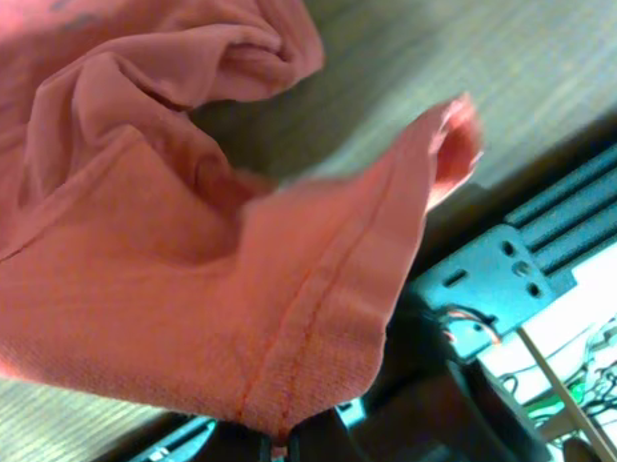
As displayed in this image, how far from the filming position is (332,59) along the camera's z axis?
24.8cm

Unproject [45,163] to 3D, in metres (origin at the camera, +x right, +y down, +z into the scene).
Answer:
(-0.144, -0.037, 0.226)

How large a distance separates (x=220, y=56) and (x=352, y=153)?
0.096m

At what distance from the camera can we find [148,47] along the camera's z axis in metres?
0.215

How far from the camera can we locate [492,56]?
25.5 centimetres

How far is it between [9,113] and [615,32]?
35.3 centimetres

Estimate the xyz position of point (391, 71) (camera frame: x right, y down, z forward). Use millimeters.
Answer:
(47, -92, 253)

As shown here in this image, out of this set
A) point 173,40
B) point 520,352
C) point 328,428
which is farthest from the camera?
point 520,352

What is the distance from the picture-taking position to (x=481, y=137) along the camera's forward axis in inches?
10.66

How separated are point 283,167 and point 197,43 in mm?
86

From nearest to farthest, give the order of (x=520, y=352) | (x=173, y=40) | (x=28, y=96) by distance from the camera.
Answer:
(x=173, y=40) < (x=28, y=96) < (x=520, y=352)

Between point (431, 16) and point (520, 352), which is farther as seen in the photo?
point (520, 352)

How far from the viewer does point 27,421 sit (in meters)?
0.318

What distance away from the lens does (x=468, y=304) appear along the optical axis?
0.277m

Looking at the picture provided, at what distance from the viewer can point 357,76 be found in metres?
0.252

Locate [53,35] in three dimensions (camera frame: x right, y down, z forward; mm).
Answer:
(-142, -110, 230)

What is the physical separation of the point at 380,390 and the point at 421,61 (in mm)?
185

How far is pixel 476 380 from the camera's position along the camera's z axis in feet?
0.588

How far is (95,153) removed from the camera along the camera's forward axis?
22.5 cm

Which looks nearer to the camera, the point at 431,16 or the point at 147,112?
the point at 147,112

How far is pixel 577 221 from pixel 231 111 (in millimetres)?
220

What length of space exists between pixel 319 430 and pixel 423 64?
0.236 metres
